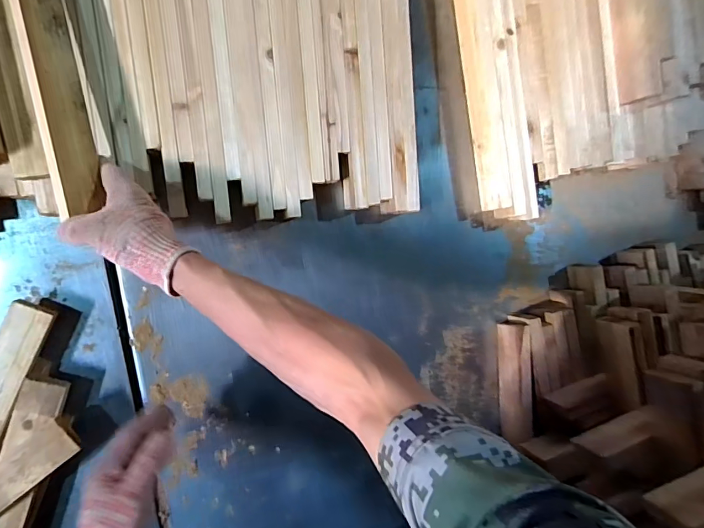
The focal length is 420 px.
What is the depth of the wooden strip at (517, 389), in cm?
63.3
